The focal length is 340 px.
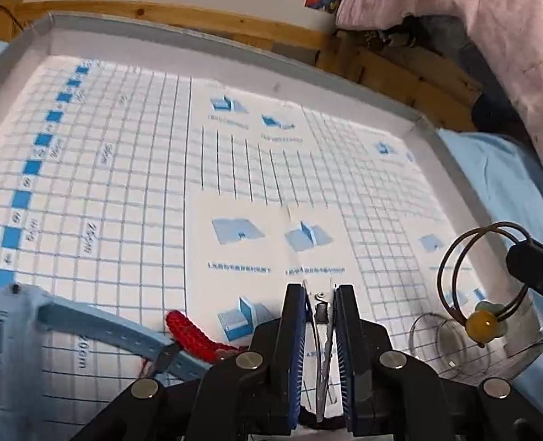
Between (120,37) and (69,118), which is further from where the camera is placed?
(120,37)

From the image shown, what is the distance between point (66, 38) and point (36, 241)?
15.8 cm

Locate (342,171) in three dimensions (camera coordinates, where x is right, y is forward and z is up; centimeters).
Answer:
(5.0, 23.5, 3.5)

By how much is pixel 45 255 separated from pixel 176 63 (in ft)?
0.55

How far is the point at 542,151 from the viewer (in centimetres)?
32.3

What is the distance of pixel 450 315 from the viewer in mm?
191

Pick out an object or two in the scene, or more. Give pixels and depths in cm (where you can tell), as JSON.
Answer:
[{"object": "thin silver hair clip", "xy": [321, 348]}, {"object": "shallow grey tray", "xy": [426, 134], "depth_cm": 29.8}, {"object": "yellow bead", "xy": [484, 321], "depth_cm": 13.3}, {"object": "blue watch", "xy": [15, 348]}, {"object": "red cord", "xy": [192, 335]}]

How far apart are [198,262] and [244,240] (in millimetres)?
28

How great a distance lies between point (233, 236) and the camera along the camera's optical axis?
0.547 ft

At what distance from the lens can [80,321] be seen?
10.1cm

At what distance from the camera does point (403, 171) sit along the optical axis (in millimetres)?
276

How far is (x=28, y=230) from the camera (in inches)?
4.81

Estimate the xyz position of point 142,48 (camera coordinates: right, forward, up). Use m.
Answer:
(-0.098, 0.211, 0.122)

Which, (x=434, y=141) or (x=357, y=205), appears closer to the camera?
(x=357, y=205)

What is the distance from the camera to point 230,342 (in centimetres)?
13.5

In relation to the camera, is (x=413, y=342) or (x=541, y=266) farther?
(x=413, y=342)

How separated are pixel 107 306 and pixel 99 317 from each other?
2.4cm

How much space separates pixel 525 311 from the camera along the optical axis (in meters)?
0.19
